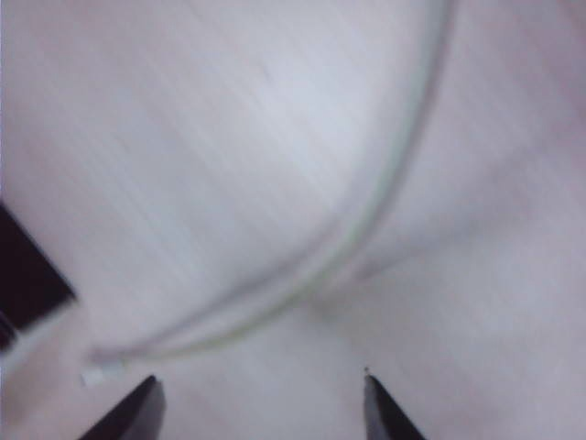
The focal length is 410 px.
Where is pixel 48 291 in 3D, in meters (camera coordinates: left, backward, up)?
(0.110, -0.183, -0.031)

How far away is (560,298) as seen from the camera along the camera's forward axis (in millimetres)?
99

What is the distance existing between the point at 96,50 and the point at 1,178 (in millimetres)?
92

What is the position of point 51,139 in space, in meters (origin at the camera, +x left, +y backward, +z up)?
(0.094, -0.157, 0.031)

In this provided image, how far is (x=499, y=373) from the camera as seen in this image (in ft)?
0.37

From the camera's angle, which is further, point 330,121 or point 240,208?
point 240,208

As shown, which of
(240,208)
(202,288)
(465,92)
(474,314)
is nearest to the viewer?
(465,92)

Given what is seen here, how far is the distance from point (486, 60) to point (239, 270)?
0.10 meters

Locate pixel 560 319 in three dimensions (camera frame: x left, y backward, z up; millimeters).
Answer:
(-63, -101, -24)

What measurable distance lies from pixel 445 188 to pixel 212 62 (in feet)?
0.23

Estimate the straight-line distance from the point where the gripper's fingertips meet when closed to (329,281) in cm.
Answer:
4.1

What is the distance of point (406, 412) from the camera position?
13.4 cm

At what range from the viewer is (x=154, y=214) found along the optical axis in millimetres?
149

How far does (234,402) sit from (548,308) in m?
0.13

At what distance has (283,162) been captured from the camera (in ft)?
0.38

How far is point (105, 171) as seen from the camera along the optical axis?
0.496 feet

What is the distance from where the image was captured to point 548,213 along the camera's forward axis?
9.2cm

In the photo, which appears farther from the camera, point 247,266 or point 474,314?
point 247,266

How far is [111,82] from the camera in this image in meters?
0.13

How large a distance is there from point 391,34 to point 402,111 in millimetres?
17

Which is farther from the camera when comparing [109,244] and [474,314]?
[109,244]

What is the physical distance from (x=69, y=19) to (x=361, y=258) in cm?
11.6

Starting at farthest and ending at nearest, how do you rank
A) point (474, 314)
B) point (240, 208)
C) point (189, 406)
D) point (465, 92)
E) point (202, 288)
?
point (189, 406) > point (202, 288) > point (240, 208) > point (474, 314) > point (465, 92)

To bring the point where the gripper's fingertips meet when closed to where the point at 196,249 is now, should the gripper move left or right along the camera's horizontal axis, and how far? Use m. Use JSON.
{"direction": "left", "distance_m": 0.028}

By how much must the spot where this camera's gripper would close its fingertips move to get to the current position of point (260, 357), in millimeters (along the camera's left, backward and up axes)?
(6, -60, -13)

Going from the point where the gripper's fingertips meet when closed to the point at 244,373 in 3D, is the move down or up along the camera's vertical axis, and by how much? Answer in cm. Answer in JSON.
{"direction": "down", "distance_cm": 2.2}

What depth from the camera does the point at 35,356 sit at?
24.0 cm
